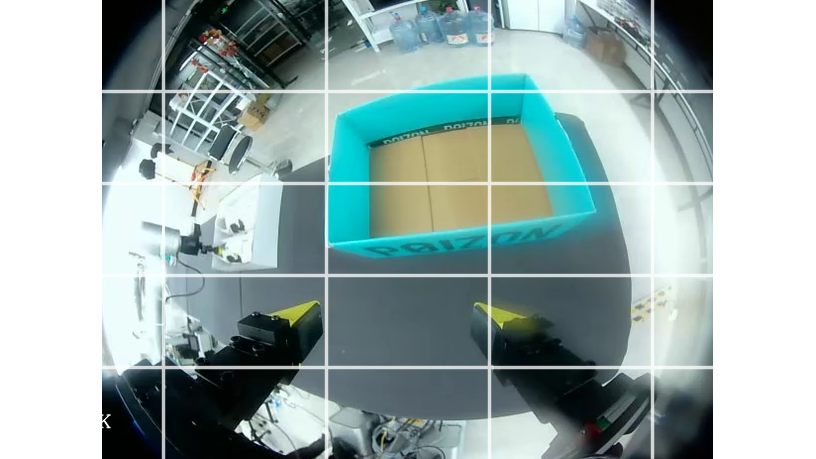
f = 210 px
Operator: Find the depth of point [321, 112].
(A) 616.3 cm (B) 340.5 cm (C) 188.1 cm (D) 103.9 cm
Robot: C
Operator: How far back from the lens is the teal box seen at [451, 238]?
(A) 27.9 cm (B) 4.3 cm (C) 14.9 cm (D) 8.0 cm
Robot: A
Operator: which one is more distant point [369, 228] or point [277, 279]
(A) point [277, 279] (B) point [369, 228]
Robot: A
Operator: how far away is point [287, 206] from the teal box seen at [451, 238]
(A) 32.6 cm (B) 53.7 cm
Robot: B
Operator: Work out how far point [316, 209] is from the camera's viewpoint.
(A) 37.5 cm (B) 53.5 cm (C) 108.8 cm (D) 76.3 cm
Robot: B
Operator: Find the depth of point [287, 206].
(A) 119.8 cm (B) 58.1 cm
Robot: B
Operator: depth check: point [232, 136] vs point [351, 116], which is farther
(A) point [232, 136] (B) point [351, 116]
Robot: A
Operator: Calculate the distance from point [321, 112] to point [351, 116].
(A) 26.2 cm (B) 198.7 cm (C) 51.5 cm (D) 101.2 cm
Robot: B
